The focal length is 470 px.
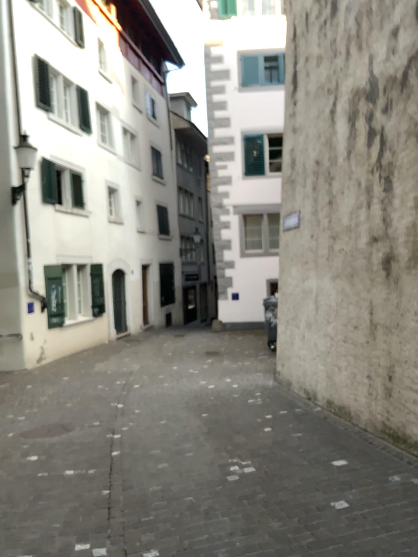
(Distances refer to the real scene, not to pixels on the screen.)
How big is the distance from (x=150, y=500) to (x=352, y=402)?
238 cm

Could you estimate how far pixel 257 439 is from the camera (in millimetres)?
4742

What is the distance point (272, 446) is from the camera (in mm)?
4500

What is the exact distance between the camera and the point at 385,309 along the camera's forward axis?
4.38 m

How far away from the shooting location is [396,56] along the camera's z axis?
4168 millimetres

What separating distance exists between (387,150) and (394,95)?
472 mm

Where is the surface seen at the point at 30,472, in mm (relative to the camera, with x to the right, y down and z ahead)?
(-1637, 1842, 4344)

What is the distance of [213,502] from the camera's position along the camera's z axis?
336 centimetres

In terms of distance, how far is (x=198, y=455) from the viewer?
4.47m

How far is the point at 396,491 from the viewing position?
330 centimetres

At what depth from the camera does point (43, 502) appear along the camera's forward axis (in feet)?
11.8

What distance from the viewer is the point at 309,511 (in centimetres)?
310

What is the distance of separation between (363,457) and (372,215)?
2.19m

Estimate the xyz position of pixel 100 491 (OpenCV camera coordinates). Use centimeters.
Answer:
(-86, 175, 376)

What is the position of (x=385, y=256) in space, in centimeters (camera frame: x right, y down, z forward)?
(165, -15, 438)
